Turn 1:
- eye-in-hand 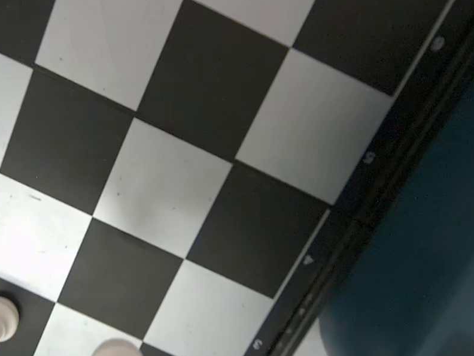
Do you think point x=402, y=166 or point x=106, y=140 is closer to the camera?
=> point x=106, y=140
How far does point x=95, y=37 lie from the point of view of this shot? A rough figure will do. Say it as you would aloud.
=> twelve centimetres
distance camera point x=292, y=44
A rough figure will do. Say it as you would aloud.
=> thirteen centimetres
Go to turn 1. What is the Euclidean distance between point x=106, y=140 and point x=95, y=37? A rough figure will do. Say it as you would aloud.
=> three centimetres
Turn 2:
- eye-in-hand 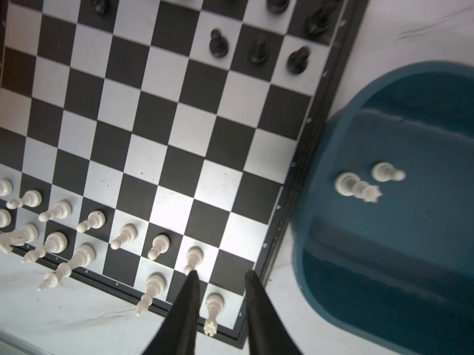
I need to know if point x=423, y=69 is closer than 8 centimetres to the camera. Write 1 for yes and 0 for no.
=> 0
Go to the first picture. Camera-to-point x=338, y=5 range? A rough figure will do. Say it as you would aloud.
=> thirteen centimetres
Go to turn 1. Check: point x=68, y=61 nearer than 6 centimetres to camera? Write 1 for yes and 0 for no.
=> 0
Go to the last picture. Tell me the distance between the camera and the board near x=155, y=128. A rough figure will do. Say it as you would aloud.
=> seventeen centimetres
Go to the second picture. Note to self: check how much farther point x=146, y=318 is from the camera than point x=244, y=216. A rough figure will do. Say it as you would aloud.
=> five centimetres
